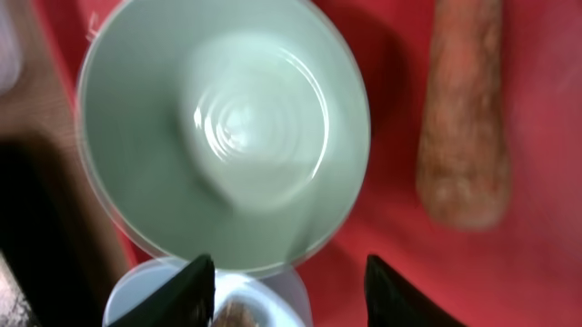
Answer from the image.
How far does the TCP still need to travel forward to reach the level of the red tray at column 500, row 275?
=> That'd be 4.3 centimetres.
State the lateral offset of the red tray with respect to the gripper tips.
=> Close to 11.2 centimetres to the right.
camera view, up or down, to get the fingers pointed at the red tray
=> Looks like down.
